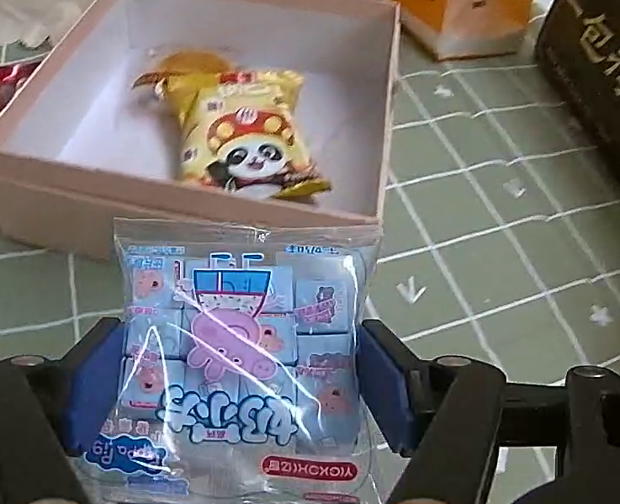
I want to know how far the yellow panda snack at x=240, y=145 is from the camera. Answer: 34 centimeters
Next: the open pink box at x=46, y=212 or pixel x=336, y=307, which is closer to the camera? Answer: pixel x=336, y=307
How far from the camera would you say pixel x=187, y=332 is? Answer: 14 centimeters
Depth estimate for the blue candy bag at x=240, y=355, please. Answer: 14 centimeters
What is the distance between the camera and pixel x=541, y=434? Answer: 9 centimeters
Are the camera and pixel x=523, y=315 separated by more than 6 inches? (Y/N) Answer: Y
